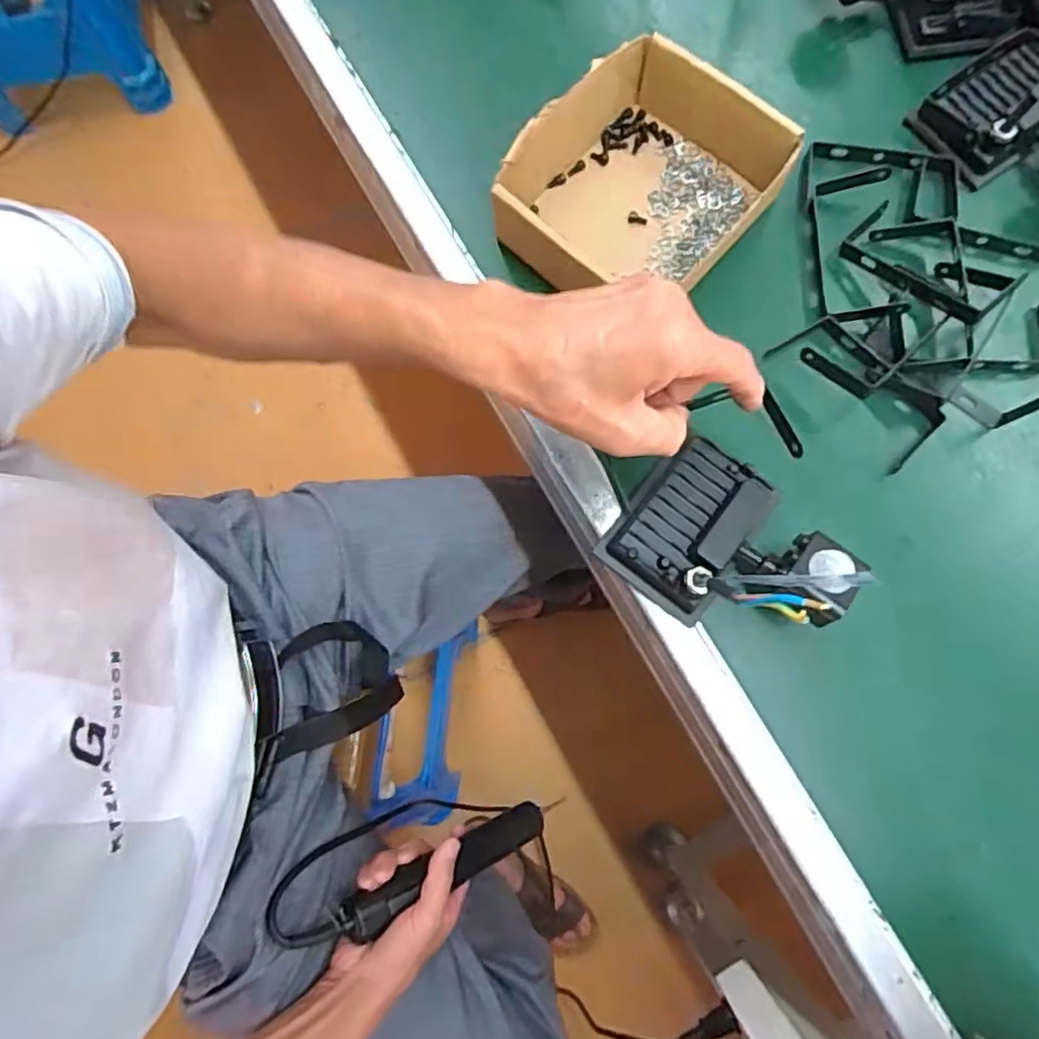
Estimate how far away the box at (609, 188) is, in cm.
44.4
